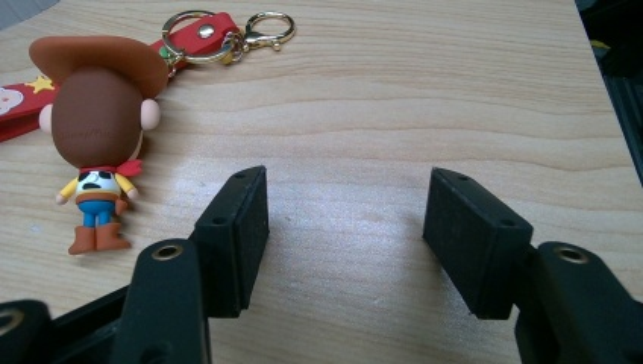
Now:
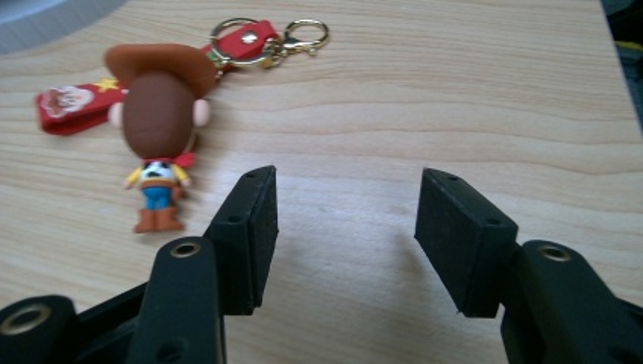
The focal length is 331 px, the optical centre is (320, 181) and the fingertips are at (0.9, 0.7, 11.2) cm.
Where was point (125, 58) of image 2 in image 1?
[53, 51]
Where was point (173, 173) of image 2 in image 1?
[116, 184]
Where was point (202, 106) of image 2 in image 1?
[150, 107]
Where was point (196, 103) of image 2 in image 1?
[143, 104]
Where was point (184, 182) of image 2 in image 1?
[129, 193]
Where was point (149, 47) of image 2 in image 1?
[83, 40]
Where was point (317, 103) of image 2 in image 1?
[282, 102]
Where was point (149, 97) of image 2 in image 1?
[85, 97]
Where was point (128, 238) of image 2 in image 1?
[63, 261]
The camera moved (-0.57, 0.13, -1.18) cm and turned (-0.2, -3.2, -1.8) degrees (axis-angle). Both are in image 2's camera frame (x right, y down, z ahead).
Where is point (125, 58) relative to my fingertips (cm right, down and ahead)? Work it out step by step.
Match in image 1: (53, 51)
Lens distortion: small
Without the rotation = (53, 51) rotated by (0.2, 3.2, 1.8) degrees = (86, 47)
Disparity in x = 86 − 125 = -39 px
Pixels from centre = 86 − 320 = -234 px
Depth = (focal length × move right − pixels from centre × move ahead) ÷ disparity = (331 × (-0.57) − (-234) × (-1.18)) ÷ (-39) = (-188.67 − 276.12) ÷ (-39) = -464.79 ÷ (-39) = 11.9 cm
Right of the camera = (x − centre x) × depth ÷ focal length = (125 − 320) × 11.9 ÷ 331 = -7.0 cm
Down from the camera = (y − centre y) × depth ÷ focal length = (58 − 181) × 11.9 ÷ 331 = -4.4 cm
From the fingertips = (right, down, depth) − fingertips = (-7.0, -4.4, 11.9) − (0.9, 0.7, 11.2) = (-7.9, -5.1, 0.7) cm
Between the fingers? no
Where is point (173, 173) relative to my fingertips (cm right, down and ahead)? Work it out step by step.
Match in image 1: (116, 184)
Lens distortion: small
Without the rotation = (116, 184) rotated by (0.2, 3.2, 1.8) degrees = (141, 177)
Disparity in x = 141 − 173 = -32 px
Pixels from centre = 141 − 320 = -179 px
Depth = (focal length × move right − pixels from centre × move ahead) ÷ disparity = (331 × (-0.57) − (-179) × (-1.18)) ÷ (-32) = (-188.67 − 211.22) ÷ (-32) = -399.89 ÷ (-32) = 12.5 cm
Right of the camera = (x − centre x) × depth ÷ focal length = (173 − 320) × 12.5 ÷ 331 = -5.6 cm
Down from the camera = (y − centre y) × depth ÷ focal length = (173 − 181) × 12.5 ÷ 331 = -0.3 cm
From the fingertips = (right, down, depth) − fingertips = (-5.6, -0.3, 12.5) − (0.9, 0.7, 11.2) = (-6.5, -1.0, 1.3) cm
Between the fingers? no
